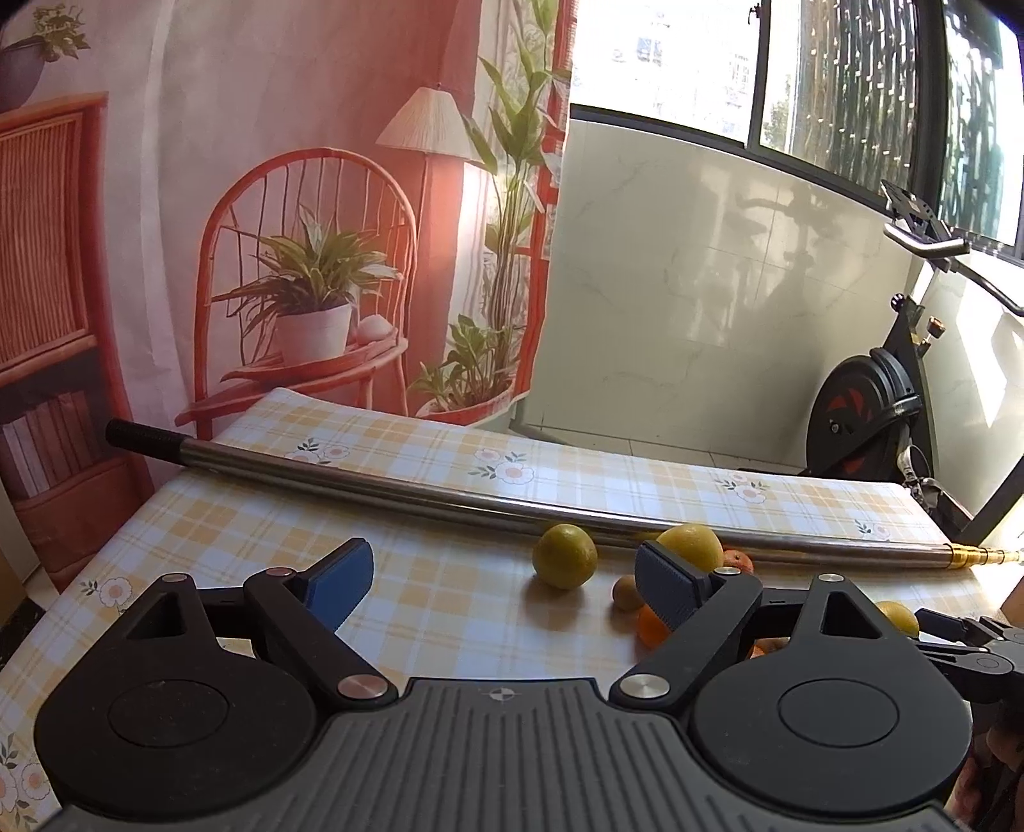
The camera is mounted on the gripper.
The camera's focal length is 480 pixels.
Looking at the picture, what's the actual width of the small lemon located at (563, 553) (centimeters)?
4.6 centimeters

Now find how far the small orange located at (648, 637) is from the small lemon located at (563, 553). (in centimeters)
8.5 centimeters

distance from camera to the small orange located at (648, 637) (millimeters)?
295 millimeters

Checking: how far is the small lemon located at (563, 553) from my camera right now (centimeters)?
32.9 centimeters

